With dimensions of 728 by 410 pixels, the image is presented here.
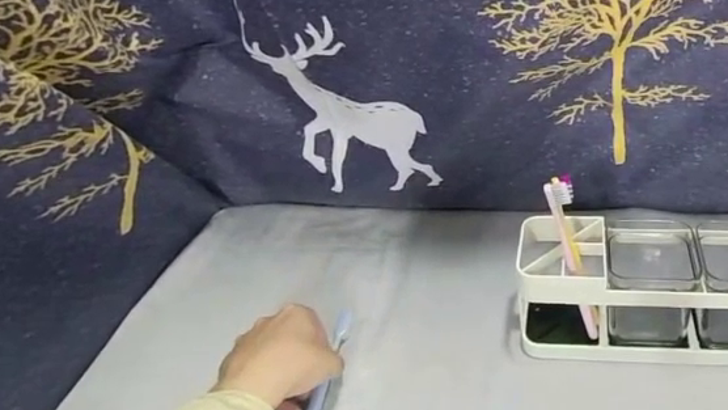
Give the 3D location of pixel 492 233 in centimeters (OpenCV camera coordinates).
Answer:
(14.0, 3.8, 68.5)

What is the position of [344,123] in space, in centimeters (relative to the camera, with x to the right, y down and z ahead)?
(-2.0, -9.2, 64.7)

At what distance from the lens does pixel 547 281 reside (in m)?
0.48

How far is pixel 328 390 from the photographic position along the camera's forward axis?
0.57 m

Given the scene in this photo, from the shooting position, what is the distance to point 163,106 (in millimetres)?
651

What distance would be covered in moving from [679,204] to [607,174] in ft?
0.31

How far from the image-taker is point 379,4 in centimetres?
48.5

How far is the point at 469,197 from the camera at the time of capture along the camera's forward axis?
0.69m

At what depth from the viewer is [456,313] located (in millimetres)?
609

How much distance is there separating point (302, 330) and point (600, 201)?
13.61 inches

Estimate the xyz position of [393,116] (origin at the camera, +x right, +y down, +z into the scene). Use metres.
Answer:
(0.027, -0.093, 0.597)

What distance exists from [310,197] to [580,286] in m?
0.36

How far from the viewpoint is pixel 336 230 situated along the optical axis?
74.5cm

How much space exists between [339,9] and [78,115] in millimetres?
201

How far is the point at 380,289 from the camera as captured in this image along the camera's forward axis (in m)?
0.65

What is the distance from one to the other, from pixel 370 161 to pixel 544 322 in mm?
252

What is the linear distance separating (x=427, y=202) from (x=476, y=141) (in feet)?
0.46

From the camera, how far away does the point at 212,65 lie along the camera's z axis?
64.6 centimetres
